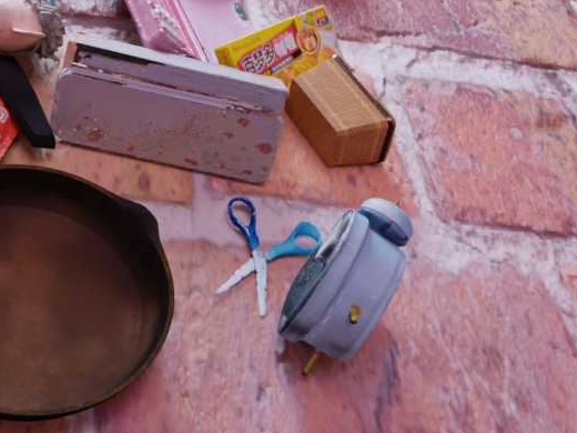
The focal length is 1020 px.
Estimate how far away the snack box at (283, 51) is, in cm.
107.1
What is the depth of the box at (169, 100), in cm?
97.6
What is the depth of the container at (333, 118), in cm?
102.6
